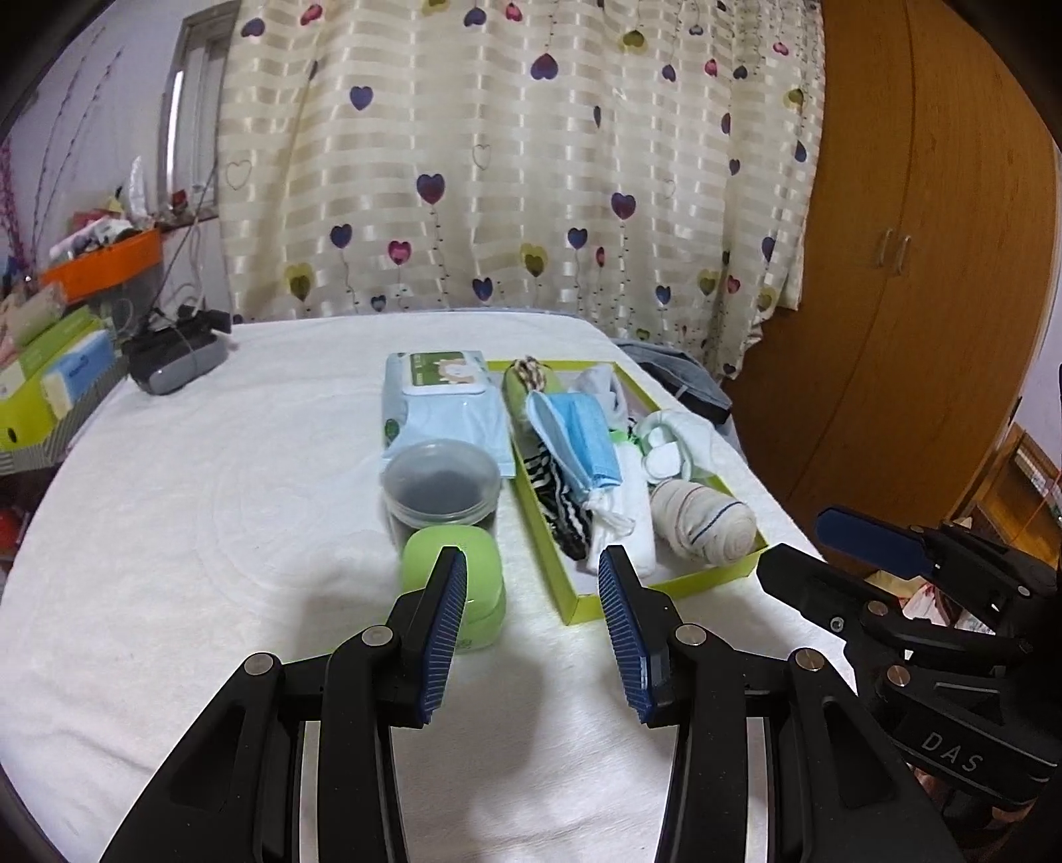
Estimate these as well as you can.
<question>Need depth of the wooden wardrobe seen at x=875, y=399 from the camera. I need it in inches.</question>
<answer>26.7 in</answer>
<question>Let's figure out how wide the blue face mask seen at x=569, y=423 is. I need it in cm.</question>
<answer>4.5 cm</answer>
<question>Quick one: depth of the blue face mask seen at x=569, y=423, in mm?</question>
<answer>276 mm</answer>
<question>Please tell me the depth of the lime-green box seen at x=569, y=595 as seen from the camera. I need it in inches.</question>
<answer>8.5 in</answer>
